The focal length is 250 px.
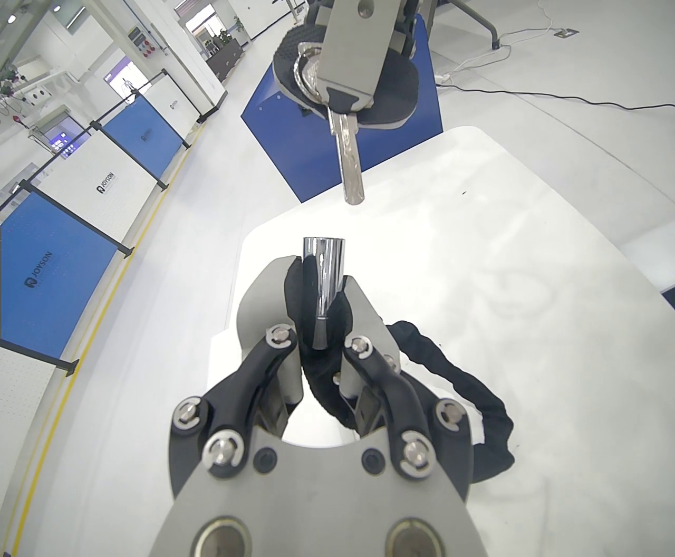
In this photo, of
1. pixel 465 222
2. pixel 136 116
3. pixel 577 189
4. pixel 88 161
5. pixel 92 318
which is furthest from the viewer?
pixel 136 116

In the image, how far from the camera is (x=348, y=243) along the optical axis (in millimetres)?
486

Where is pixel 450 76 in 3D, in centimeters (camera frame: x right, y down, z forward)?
(96.5, -157.0, 182.5)

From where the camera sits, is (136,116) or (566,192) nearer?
(566,192)

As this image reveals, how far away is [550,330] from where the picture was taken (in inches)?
10.35

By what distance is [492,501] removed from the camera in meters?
0.210

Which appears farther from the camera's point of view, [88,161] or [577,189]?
[88,161]

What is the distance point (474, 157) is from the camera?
0.452 metres

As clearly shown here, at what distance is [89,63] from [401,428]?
7.210 metres

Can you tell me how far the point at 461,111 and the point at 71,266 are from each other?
3.666 meters

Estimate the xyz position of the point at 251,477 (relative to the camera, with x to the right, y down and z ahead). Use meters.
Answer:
(-0.016, 0.044, 0.055)

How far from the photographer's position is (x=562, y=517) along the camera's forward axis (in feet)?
0.595

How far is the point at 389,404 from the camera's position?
0.071 meters

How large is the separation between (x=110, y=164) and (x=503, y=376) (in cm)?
443.5

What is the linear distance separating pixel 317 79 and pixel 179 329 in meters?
1.890

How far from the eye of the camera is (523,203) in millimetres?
359

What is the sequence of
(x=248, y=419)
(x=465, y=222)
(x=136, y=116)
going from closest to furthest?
(x=248, y=419) → (x=465, y=222) → (x=136, y=116)

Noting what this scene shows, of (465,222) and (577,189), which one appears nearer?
(465,222)

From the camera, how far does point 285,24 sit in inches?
230.13

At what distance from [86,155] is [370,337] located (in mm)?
4270

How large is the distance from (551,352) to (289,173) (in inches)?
25.13

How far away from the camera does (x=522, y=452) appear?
220mm

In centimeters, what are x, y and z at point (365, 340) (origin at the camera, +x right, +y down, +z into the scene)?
(1.6, 2.1, 9.4)
